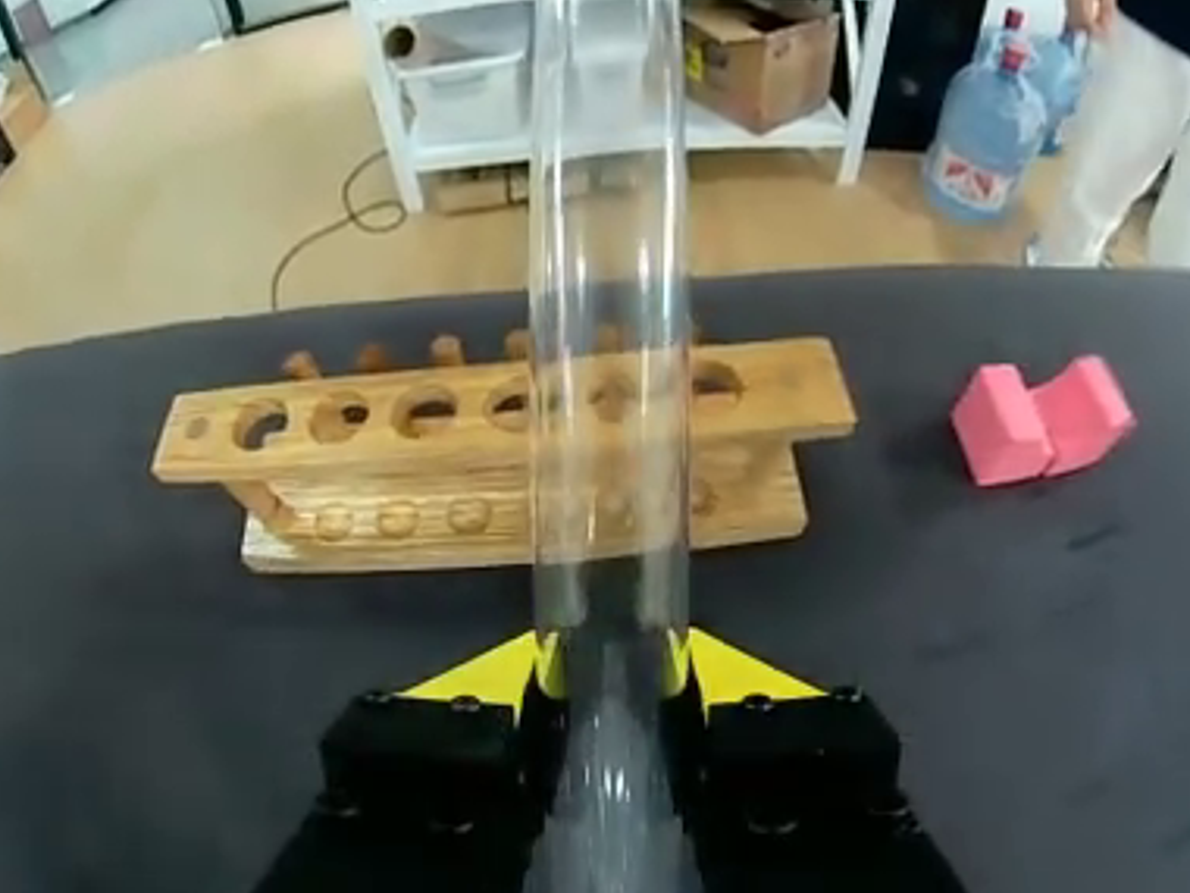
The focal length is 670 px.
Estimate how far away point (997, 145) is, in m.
1.350
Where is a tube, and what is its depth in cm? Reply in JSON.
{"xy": [605, 261], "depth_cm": 9.3}
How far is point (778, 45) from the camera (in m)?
1.304
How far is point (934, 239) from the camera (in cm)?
153.2
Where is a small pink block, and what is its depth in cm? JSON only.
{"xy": [997, 418], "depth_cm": 26.0}
